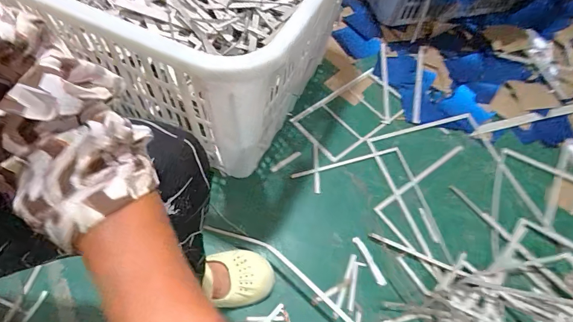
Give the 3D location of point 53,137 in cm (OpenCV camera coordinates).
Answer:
(-13.7, -1.4, 20.7)

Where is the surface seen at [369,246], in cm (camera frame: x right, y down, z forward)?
(17.3, 17.9, 73.1)

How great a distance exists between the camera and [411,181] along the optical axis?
2.688 feet

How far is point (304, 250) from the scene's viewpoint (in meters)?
0.737

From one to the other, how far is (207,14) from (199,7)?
28 millimetres

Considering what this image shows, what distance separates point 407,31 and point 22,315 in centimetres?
121.2

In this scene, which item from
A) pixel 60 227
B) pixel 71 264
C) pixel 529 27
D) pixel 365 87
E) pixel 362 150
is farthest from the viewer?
pixel 529 27

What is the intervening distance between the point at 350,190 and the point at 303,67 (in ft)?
0.948

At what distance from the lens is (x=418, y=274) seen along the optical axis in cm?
70.2

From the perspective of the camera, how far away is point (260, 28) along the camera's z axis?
0.727 metres

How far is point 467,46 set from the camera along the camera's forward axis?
106.5 centimetres

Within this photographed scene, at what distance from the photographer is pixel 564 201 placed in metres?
0.834

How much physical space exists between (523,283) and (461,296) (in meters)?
0.147

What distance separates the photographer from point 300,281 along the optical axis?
0.673 m

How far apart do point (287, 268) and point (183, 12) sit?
52.1 centimetres

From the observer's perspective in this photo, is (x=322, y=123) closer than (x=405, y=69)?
Yes

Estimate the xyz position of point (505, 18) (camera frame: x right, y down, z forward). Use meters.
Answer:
(0.675, -0.439, 1.084)

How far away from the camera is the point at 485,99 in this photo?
3.178 ft

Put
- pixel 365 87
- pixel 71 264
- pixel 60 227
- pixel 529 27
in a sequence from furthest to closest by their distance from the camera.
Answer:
pixel 529 27 > pixel 365 87 > pixel 71 264 > pixel 60 227

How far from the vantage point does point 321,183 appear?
79.9 cm

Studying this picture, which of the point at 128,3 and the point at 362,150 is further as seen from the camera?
the point at 362,150

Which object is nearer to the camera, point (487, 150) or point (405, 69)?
point (487, 150)

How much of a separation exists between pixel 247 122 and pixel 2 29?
42.2cm
